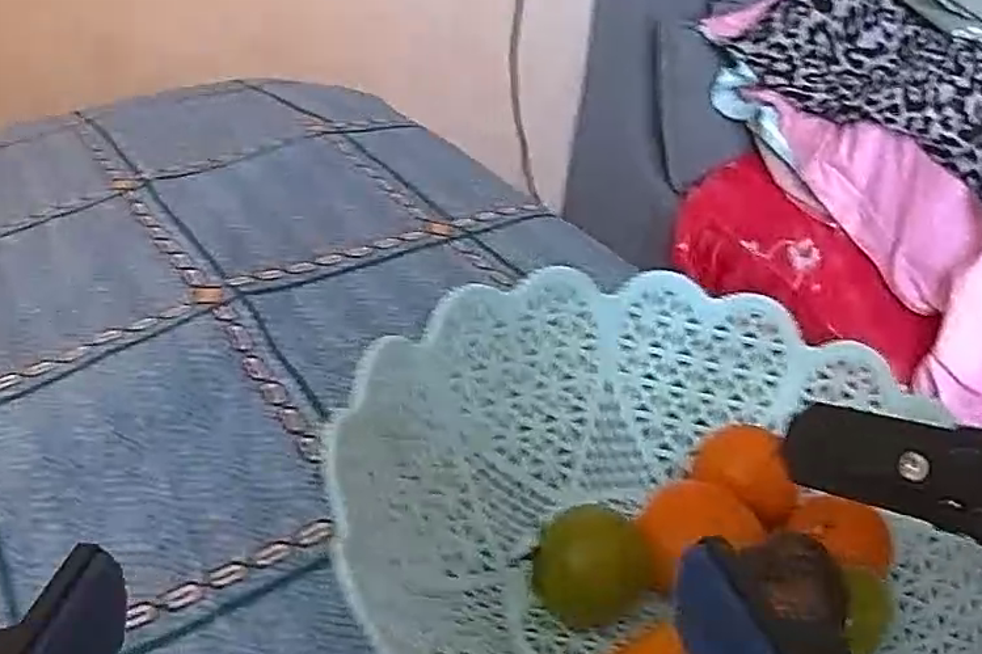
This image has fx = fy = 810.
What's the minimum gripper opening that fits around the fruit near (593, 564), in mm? About 33 mm.
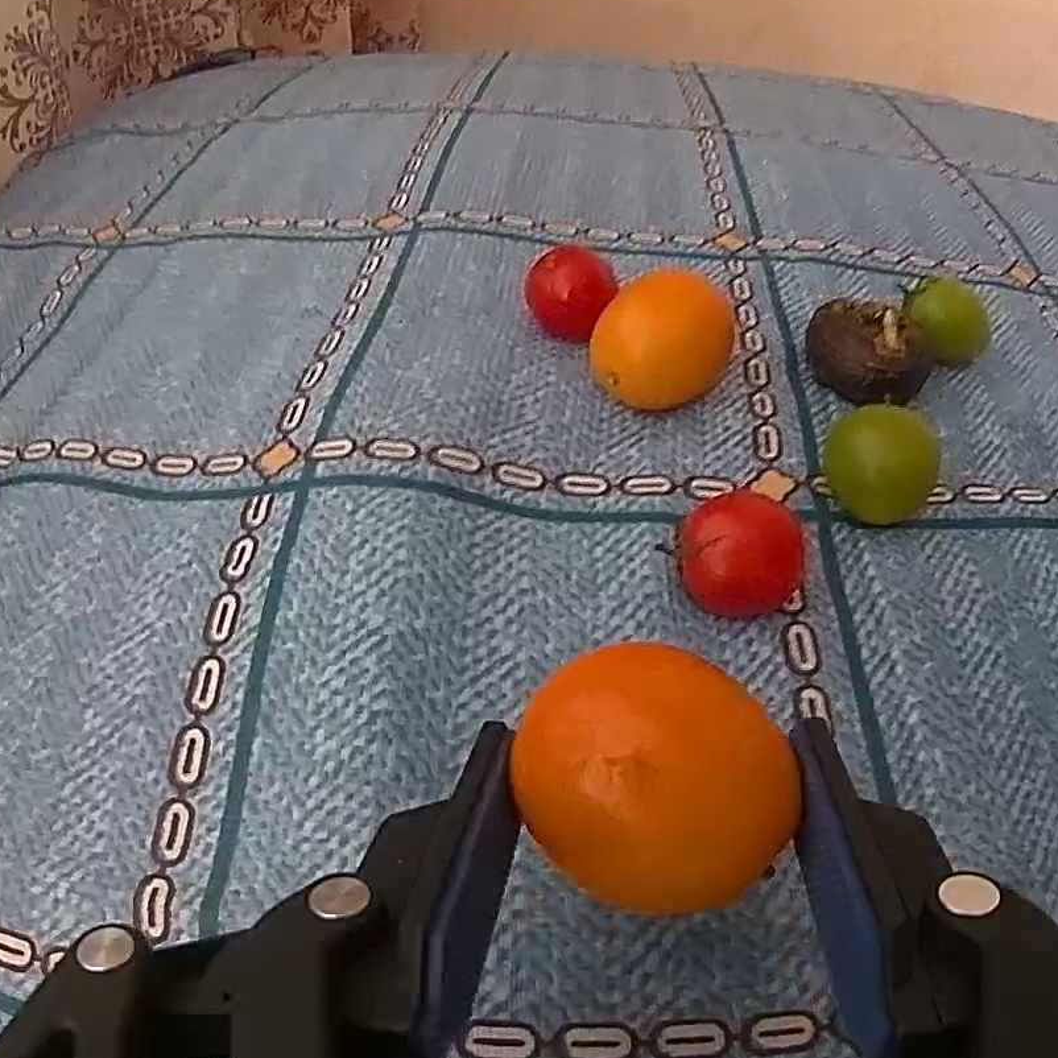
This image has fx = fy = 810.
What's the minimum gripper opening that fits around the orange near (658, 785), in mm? About 39 mm.
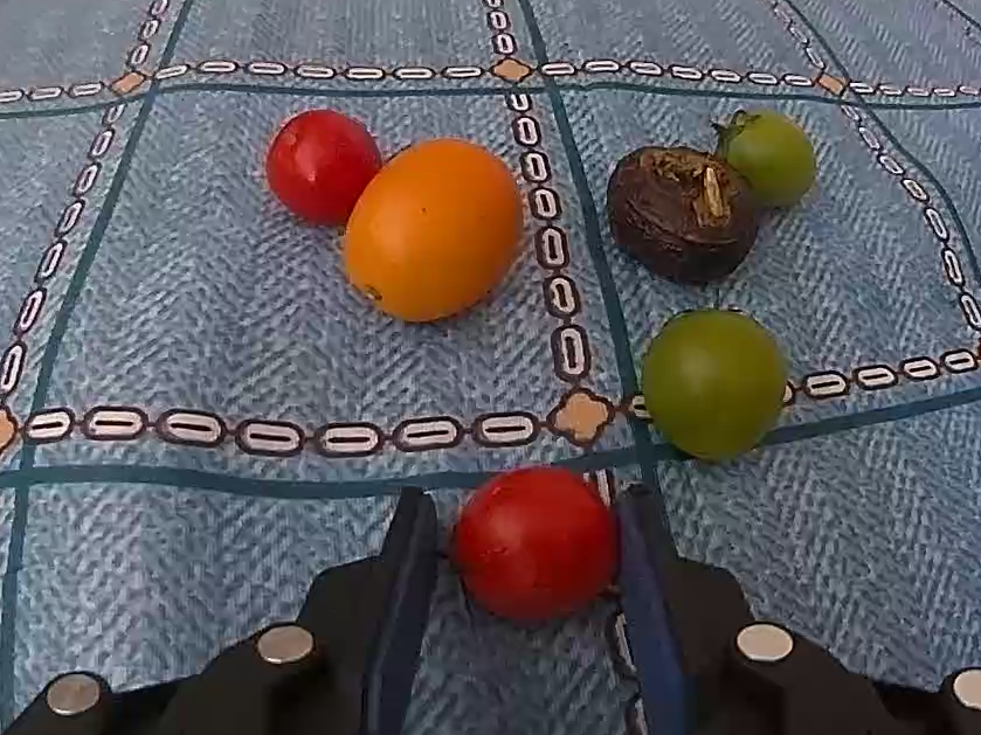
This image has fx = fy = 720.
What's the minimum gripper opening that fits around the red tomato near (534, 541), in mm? About 27 mm.
